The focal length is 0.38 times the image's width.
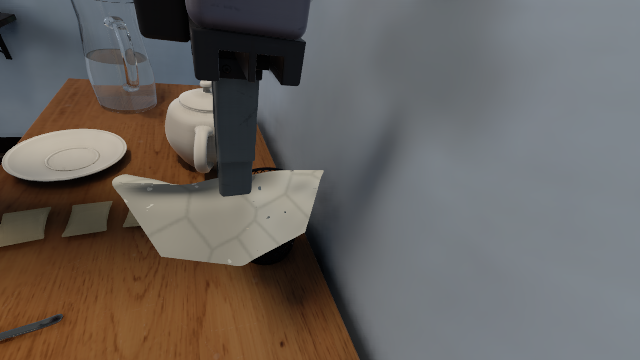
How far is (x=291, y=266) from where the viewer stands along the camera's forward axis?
1.190 ft

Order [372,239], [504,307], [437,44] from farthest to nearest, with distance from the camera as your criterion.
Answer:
[372,239] > [437,44] > [504,307]

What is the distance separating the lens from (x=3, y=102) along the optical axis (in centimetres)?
133.7

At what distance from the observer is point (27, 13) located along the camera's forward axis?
3.860ft

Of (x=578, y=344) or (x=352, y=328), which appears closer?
(x=578, y=344)

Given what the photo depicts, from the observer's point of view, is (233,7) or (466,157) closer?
(233,7)

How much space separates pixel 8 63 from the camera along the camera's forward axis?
1.254 metres

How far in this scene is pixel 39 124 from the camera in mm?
490

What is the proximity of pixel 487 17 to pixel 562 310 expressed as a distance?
0.159 metres

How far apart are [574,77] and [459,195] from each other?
0.271ft

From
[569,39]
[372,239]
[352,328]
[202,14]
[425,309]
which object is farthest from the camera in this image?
[352,328]

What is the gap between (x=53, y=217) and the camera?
348 millimetres

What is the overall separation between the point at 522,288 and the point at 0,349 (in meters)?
0.423

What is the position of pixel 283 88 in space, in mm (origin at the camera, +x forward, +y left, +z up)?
(486, 68, 171)

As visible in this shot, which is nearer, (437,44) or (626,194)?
(626,194)

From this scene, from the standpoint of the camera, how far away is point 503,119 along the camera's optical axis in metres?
0.145

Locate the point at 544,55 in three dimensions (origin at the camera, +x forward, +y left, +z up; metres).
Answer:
(0.125, -0.108, 0.060)

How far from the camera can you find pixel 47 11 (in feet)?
3.923

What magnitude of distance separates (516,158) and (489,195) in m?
0.026

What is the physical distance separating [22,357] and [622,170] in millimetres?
444

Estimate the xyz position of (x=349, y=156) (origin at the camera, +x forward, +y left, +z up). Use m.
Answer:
(0.295, -0.033, 0.027)

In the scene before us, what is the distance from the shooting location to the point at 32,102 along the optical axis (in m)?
1.380

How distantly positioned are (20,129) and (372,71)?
2078mm
